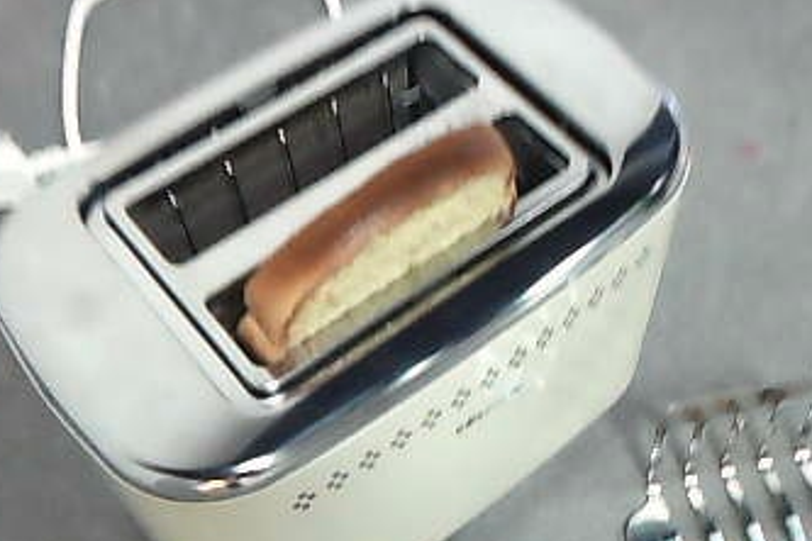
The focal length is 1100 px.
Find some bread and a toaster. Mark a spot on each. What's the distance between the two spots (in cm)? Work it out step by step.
Bread: at (445, 196), depth ≈ 36.6 cm
Toaster: at (288, 488), depth ≈ 36.1 cm
Offset across the image ≈ 10.9 cm
Depth offset = 36.6 − 36.1 = 0.5 cm
Total distance = √(offset across the image² + depth offset²) = √(10.9² + 0.5²) = 10.9 cm
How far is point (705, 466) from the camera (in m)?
0.54
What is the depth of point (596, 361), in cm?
47.3
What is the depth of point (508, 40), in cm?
43.4
